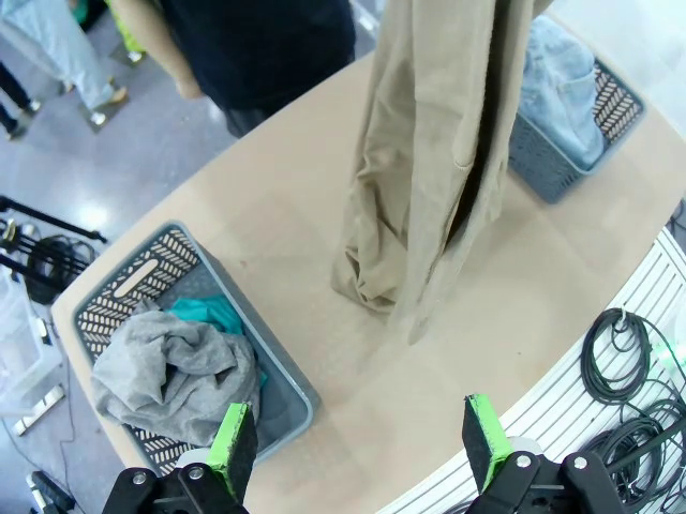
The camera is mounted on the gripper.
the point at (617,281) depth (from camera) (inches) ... 20.4
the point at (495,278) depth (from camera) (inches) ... 20.9
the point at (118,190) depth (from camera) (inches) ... 58.5
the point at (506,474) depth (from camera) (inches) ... 3.2
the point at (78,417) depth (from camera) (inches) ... 52.1
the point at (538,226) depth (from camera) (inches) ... 21.4
